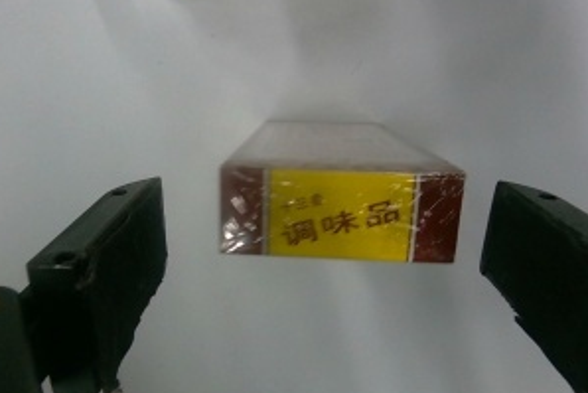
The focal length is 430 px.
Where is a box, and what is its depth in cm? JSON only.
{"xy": [336, 192], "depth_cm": 10.6}
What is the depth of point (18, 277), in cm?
24.8
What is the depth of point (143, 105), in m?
0.225
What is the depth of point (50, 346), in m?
0.067
